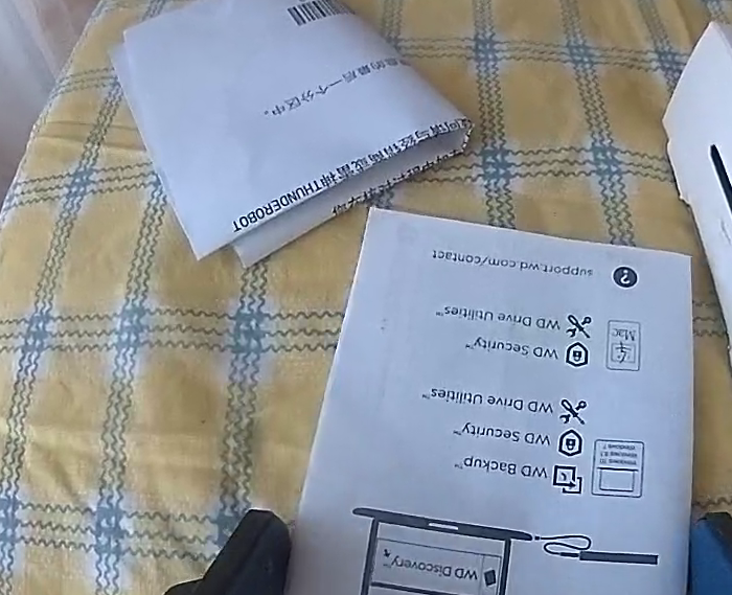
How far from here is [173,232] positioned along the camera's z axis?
6.34 inches

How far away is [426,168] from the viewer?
16.5 centimetres

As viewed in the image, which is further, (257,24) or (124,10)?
(124,10)

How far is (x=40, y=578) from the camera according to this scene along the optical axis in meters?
0.122

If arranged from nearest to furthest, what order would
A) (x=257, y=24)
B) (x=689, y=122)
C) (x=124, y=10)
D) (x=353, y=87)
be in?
(x=689, y=122) < (x=353, y=87) < (x=257, y=24) < (x=124, y=10)

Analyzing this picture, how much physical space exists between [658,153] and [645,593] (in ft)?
0.380

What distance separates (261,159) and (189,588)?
0.106m

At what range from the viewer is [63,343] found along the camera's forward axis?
150mm

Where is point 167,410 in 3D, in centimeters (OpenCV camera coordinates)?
(-4.5, 2.4, 13.8)

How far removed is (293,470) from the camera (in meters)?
0.129

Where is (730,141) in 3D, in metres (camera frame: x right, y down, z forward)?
(0.081, -0.038, 0.128)

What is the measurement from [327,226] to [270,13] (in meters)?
0.085

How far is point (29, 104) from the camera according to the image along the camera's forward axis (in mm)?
329

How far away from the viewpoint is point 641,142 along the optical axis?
0.164 metres

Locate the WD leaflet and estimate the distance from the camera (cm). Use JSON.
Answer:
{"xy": [498, 464], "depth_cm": 12.1}

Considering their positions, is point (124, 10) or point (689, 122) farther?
point (124, 10)

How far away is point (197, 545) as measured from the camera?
0.403 feet
